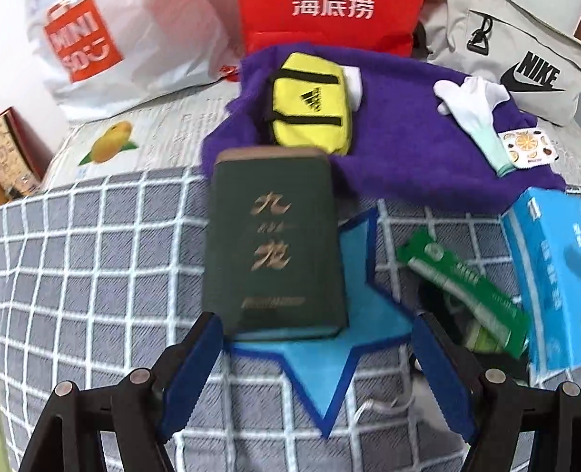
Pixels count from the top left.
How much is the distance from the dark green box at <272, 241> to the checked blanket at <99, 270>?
That's roughly 17 centimeters.
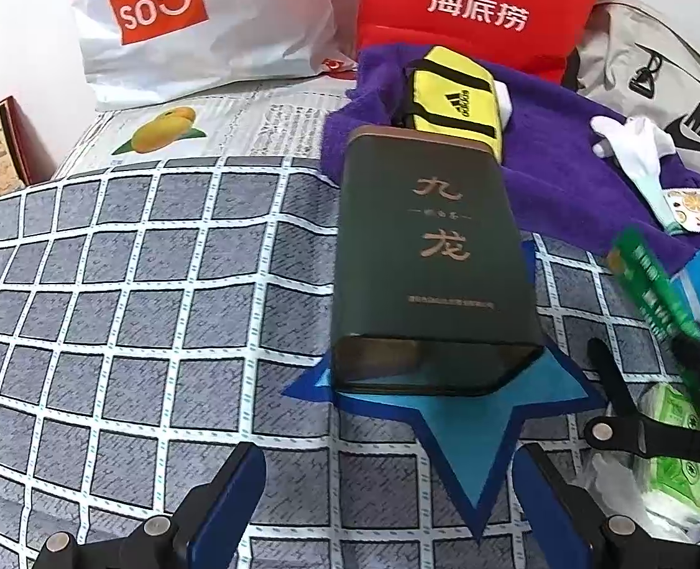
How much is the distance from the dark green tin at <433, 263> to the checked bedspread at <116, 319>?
That's roughly 17 centimeters.
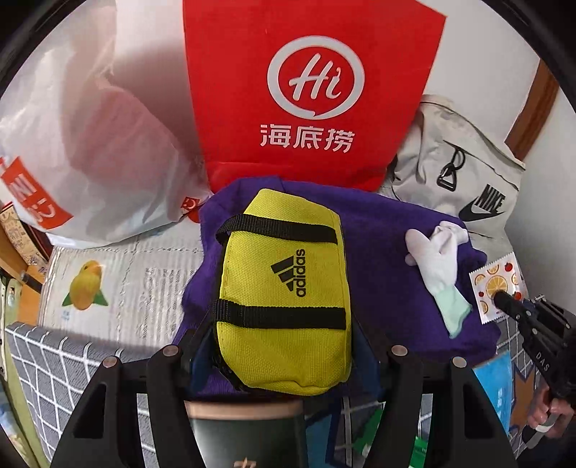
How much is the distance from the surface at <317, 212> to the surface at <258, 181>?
That's roughly 13 centimeters.
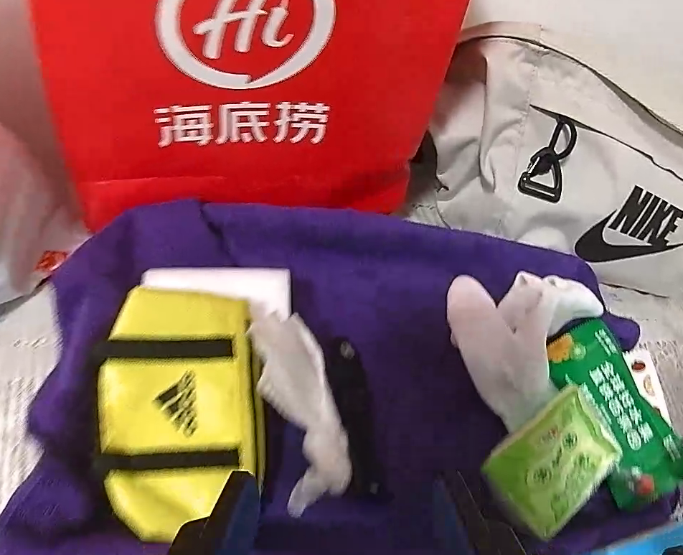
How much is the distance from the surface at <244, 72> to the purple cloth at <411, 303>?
That's roughly 17 centimeters.
